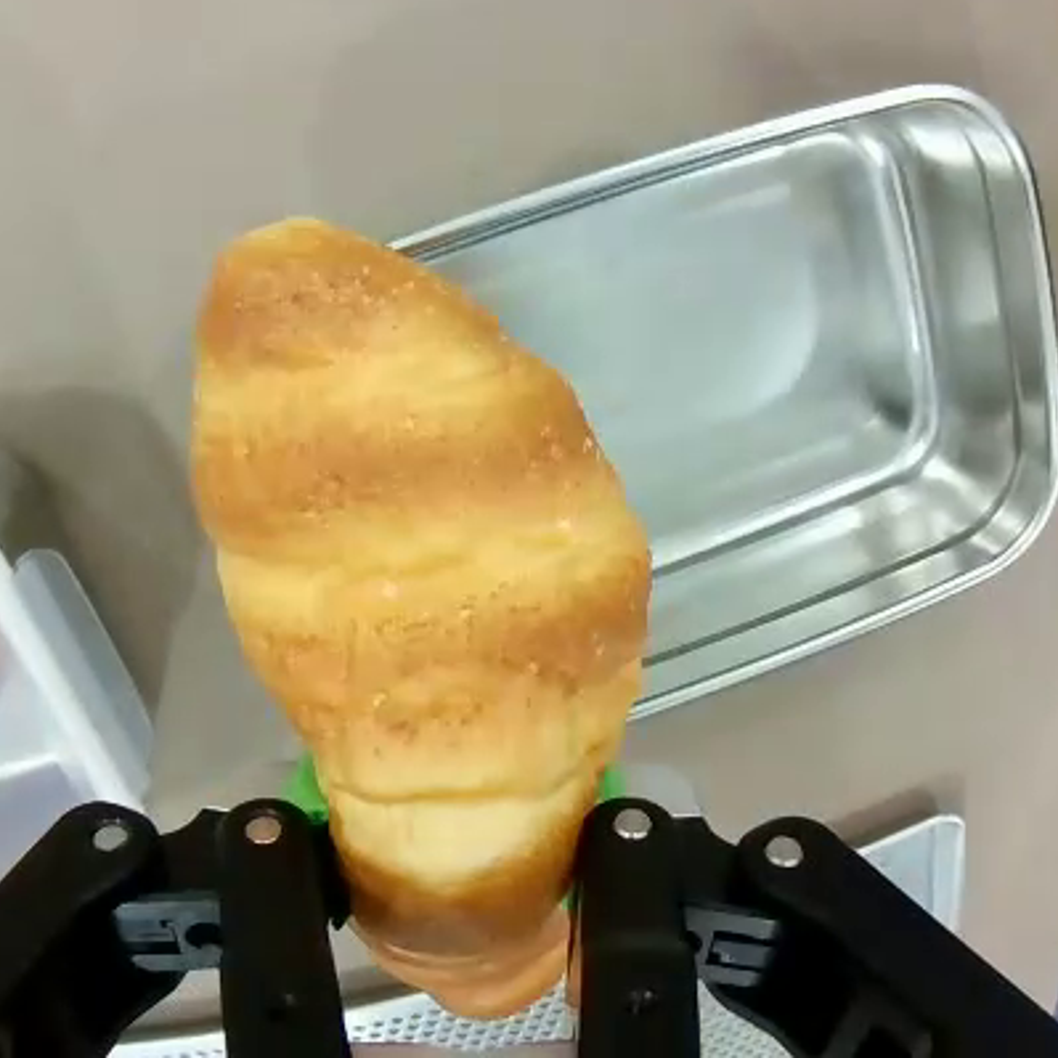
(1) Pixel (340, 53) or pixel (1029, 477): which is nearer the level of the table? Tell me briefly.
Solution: It's pixel (340, 53).
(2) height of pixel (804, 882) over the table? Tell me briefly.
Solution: It's 17.8 centimetres up.
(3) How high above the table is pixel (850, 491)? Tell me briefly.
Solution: Its height is 1.5 centimetres.
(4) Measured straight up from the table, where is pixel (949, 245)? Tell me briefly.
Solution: Its height is 2.9 centimetres.
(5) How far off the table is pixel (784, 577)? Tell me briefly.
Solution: Its height is 3.3 centimetres.
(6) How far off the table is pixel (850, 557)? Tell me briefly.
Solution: It's 3.6 centimetres up.
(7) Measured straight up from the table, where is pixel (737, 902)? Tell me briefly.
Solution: Its height is 17.5 centimetres.
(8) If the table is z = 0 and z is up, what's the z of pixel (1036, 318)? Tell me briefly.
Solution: It's 5.3 centimetres up.
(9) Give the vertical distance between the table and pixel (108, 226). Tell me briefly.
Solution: Its height is 0.0 centimetres.
